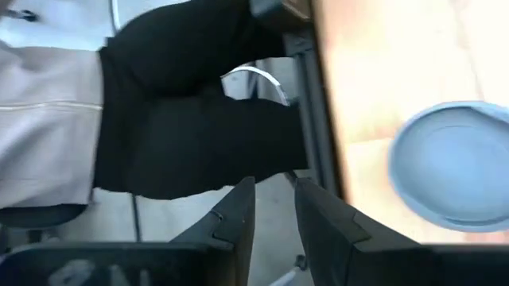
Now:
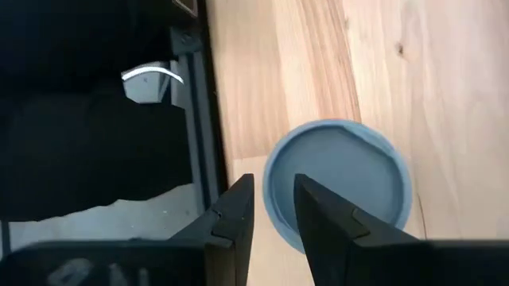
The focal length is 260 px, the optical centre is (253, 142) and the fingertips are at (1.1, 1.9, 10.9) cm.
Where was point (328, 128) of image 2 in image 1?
[453, 109]
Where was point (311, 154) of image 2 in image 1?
[436, 135]
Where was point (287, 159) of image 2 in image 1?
[411, 140]
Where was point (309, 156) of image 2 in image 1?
[434, 138]
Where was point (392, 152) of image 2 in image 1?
out of view
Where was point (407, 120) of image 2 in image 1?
out of view
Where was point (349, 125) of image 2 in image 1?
[478, 105]
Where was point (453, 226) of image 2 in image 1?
out of view
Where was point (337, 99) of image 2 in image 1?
[458, 82]
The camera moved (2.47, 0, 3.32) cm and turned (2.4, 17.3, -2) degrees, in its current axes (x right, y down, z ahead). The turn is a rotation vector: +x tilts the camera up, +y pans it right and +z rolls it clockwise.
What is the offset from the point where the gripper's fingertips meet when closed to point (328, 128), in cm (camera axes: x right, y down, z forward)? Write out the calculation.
Match in image 1: (453, 109)
Lens distortion: small, but there's too little parallax to triangulate reliably
Estimated depth ≈ 11.5 cm
Right of the camera = (x − centre x) × depth ÷ focal length = (328 − 253) × 11.5 ÷ 260 = 3.3 cm
Down from the camera = (y − centre y) × depth ÷ focal length = (128 − 142) × 11.5 ÷ 260 = -0.6 cm
Offset = (right, down, depth) − fingertips = (3.3, -0.6, 11.5) − (1.1, 1.9, 10.9) = (2.2, -2.5, 0.6) cm
Between the fingers? no
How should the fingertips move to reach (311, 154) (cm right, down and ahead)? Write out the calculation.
Match in image 1: (436, 135)
Lens distortion: small, but there's too little parallax to triangulate reliably
Estimated depth ≈ 11.7 cm
Right of the camera = (x − centre x) × depth ÷ focal length = (311 − 253) × 11.7 ÷ 260 = 2.6 cm
Down from the camera = (y − centre y) × depth ÷ focal length = (154 − 142) × 11.7 ÷ 260 = 0.5 cm
Offset = (right, down, depth) − fingertips = (2.6, 0.5, 11.7) − (1.1, 1.9, 10.9) = (1.5, -1.4, 0.8) cm
Between the fingers? maybe
